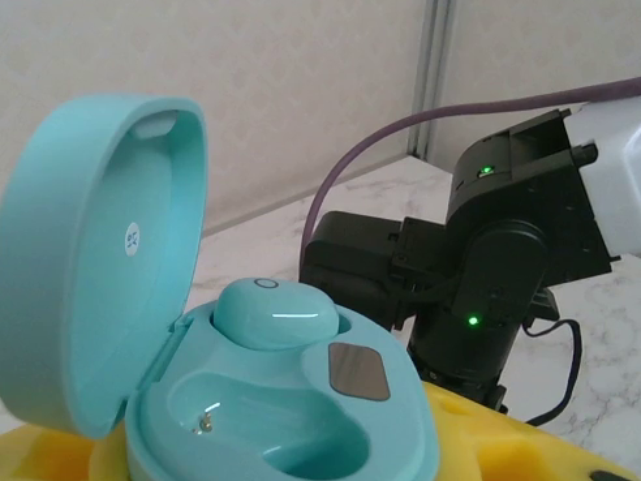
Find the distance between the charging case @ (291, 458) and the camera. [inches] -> Close to 2.5 in.
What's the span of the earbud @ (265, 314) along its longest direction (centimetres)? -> I'd guess 2.1 cm.
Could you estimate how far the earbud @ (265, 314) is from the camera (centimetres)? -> The earbud @ (265, 314) sits about 7.9 cm away.
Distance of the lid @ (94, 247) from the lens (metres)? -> It's 0.068 m away.
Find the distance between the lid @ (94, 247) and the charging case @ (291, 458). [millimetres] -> They're about 38 mm apart.
